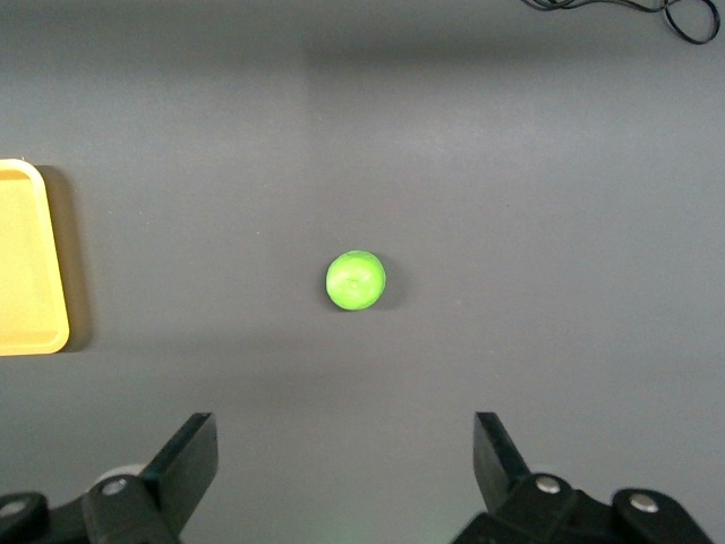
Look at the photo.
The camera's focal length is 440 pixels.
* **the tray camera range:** 61.9 centimetres.
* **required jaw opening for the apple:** 7.6 centimetres.
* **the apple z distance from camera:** 53.9 centimetres.
